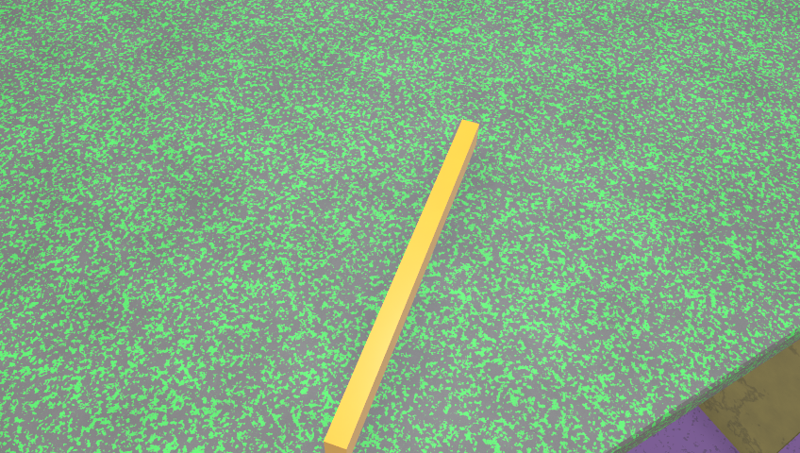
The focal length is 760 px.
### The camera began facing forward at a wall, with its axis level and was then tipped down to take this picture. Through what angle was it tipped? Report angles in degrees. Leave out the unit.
52

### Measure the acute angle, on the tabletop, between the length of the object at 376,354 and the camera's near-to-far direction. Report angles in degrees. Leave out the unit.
17

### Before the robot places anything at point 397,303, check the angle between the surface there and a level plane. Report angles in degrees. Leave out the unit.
0

